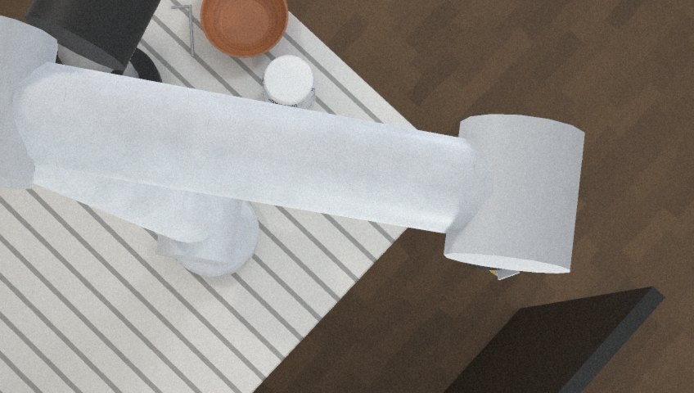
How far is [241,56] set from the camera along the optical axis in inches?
57.21

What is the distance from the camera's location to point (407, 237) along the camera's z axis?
2.09 meters

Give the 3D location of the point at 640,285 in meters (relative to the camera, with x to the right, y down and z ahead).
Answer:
(0.598, 0.181, 2.089)

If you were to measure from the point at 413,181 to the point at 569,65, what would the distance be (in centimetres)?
149.9

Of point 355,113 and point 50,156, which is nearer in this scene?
point 50,156

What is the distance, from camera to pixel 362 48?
7.032ft

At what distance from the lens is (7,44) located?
0.68 meters

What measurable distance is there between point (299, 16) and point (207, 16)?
69.6 centimetres

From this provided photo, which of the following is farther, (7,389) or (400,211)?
(7,389)

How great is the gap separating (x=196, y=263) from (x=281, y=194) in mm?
703

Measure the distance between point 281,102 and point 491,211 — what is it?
67.0cm

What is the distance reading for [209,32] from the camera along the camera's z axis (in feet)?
4.81

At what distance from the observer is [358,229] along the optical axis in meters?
1.46

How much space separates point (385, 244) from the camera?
4.773 ft

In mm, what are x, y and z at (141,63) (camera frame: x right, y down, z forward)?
(-291, -188, 1447)

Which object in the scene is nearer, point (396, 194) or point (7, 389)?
point (396, 194)

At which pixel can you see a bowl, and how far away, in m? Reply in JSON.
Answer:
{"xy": [244, 25], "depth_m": 1.490}

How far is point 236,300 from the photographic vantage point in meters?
1.44
